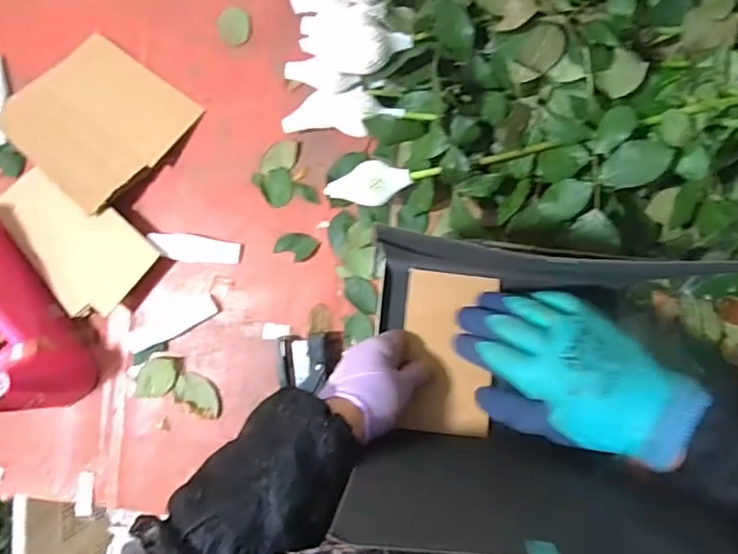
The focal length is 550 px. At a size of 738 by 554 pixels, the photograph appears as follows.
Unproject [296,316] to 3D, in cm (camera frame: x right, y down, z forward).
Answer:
(-6.9, 3.8, 52.8)

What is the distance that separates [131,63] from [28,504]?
0.836 m

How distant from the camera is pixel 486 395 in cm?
43.6

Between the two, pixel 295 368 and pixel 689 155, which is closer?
pixel 689 155

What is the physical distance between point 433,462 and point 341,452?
0.430 feet

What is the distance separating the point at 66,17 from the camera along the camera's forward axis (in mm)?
556

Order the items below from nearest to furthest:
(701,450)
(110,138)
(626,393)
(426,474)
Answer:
(701,450)
(626,393)
(426,474)
(110,138)

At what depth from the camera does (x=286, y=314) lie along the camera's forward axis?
530 millimetres

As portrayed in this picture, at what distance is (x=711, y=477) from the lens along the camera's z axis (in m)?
0.334

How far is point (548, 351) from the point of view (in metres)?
0.395

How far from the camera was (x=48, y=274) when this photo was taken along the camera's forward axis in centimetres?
52.1

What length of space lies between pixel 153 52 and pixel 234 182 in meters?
0.153

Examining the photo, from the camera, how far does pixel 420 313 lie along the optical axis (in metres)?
0.486

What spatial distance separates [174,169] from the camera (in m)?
0.541

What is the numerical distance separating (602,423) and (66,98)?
0.540 meters

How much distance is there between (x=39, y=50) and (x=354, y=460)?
510mm

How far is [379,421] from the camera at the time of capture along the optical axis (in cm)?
40.0

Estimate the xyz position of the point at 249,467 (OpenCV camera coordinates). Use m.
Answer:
(-0.075, 0.120, 0.349)

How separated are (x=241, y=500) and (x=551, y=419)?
221 millimetres

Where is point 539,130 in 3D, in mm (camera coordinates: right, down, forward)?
(135, -116, 437)

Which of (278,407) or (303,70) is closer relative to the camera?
(278,407)

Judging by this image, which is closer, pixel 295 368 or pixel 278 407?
pixel 278 407

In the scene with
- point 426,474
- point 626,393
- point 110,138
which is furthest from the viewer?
point 110,138
